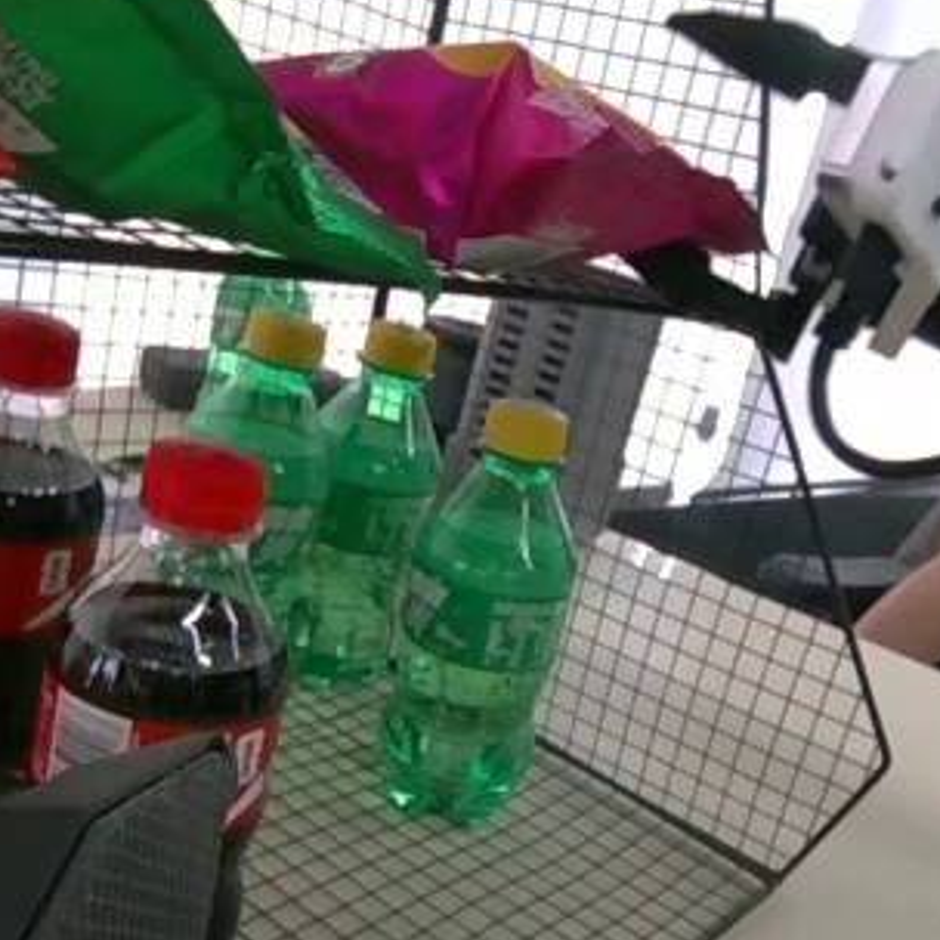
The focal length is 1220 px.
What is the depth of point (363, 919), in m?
0.39
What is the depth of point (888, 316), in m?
0.35
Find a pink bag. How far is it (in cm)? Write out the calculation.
Pixel: (477, 149)
Edge pixels: (504, 45), (519, 267)
Apparent size = sqrt((519 - 504)^2 + (267 - 45)^2) = 223 px
Physical size: about 5.6 cm
Distance = focal length * physical size / apparent size = 1220 * 5.6 / 223 = 30.6 cm
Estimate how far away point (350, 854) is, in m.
0.42
